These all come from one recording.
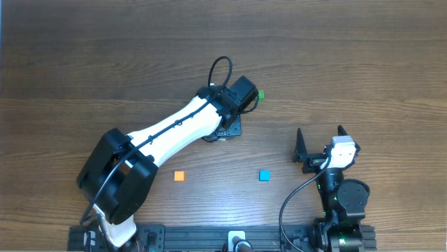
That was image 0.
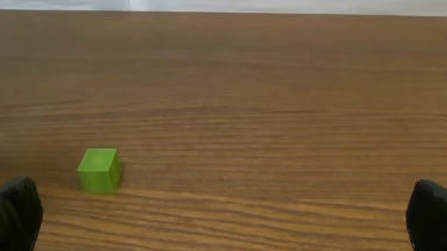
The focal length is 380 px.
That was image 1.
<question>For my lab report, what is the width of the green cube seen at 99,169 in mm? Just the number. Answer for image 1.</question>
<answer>36</answer>
